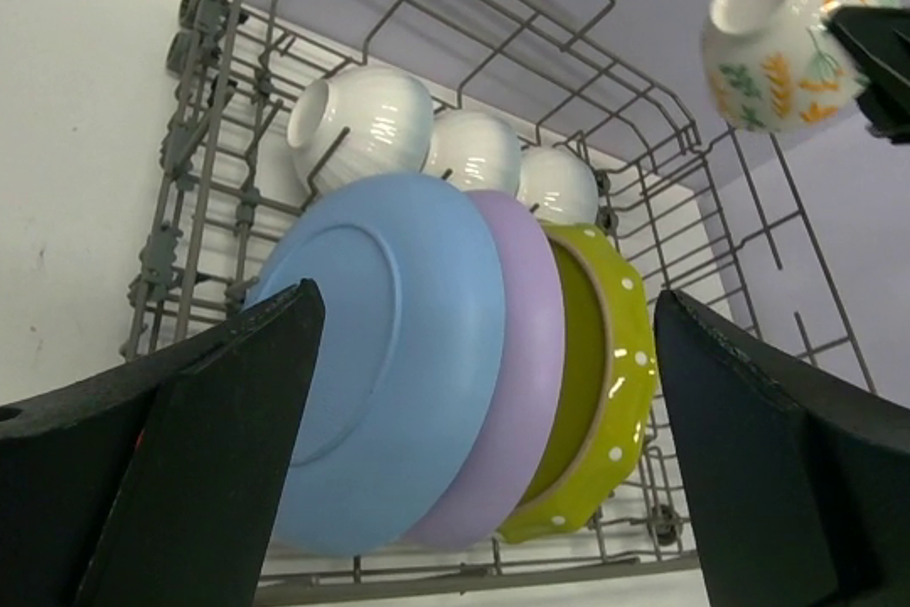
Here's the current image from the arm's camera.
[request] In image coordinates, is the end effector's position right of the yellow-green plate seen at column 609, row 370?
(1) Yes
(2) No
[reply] 2
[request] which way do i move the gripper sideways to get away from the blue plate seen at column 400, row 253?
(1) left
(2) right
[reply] 2
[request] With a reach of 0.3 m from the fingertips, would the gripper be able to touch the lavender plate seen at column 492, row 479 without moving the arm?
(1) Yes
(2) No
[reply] 1
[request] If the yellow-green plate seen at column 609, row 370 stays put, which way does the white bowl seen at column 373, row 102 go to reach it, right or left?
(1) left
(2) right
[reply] 2
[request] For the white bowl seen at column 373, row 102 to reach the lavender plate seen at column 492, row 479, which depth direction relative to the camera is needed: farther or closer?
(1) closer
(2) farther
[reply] 1
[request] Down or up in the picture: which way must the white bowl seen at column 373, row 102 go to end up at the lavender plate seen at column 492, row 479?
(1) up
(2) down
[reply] 2
